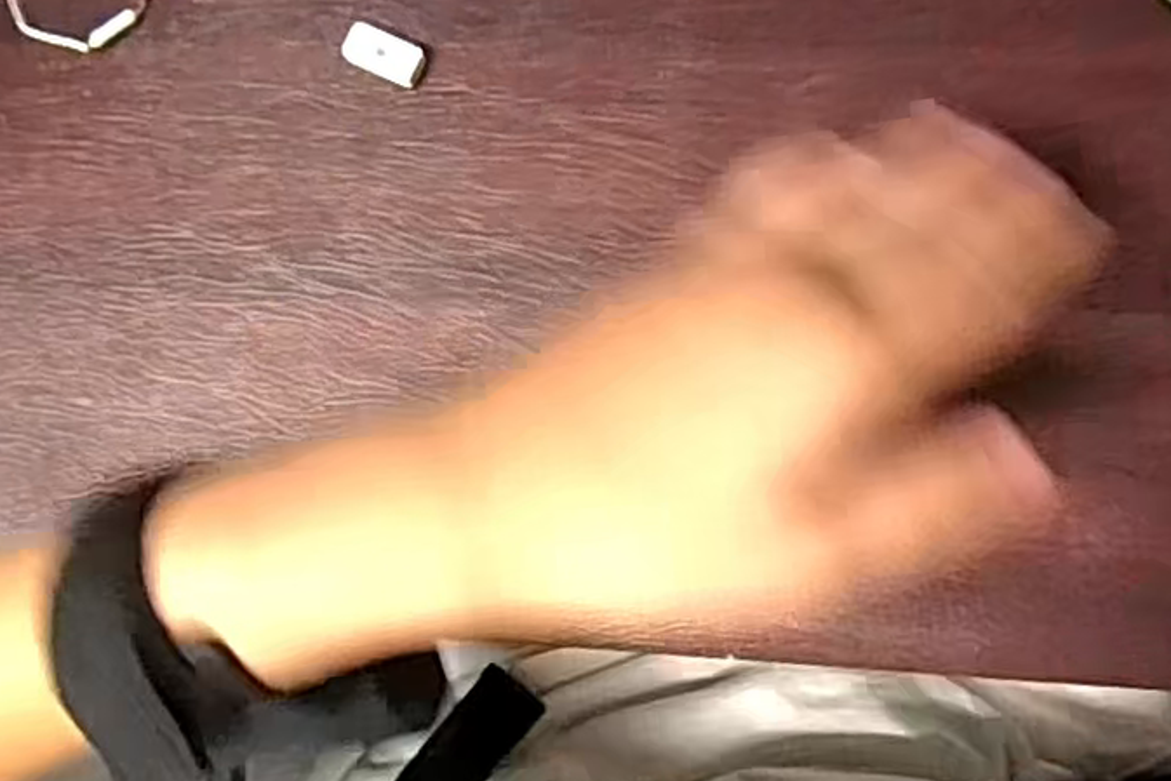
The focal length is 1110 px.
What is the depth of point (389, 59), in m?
0.35
